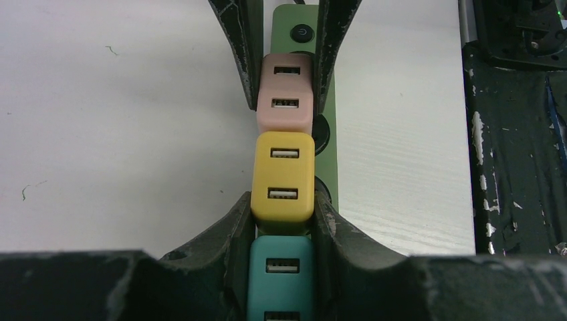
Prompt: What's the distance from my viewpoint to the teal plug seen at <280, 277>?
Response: It's roughly 10.2 cm from the lens.

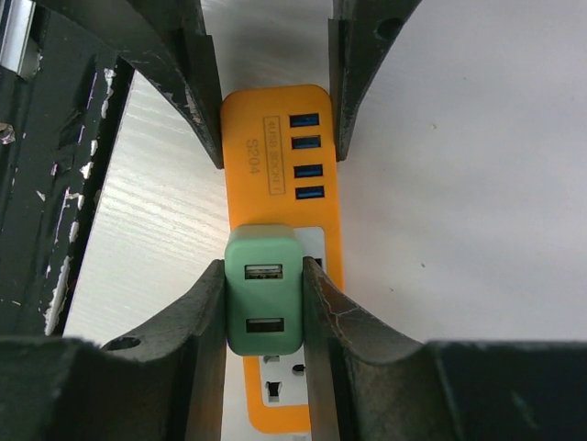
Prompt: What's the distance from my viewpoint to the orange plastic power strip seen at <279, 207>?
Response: It's roughly 17.2 cm from the lens.

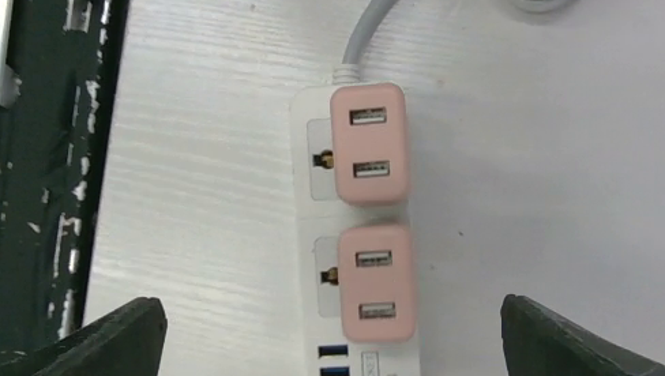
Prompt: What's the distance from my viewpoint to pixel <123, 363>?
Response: It's roughly 11.9 cm from the lens.

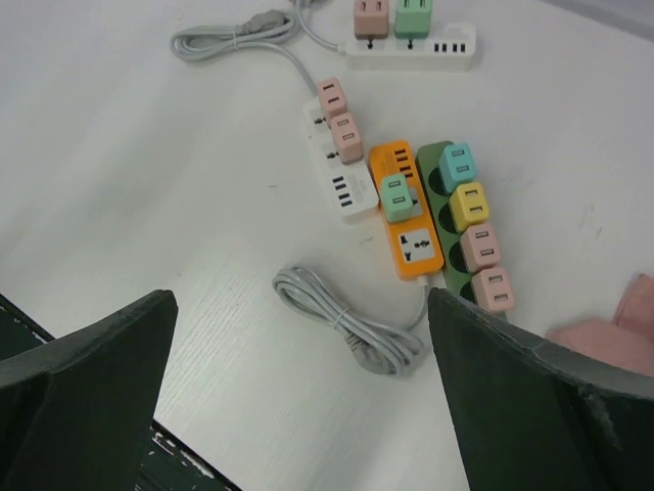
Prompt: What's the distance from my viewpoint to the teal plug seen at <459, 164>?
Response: It's roughly 45.7 cm from the lens.

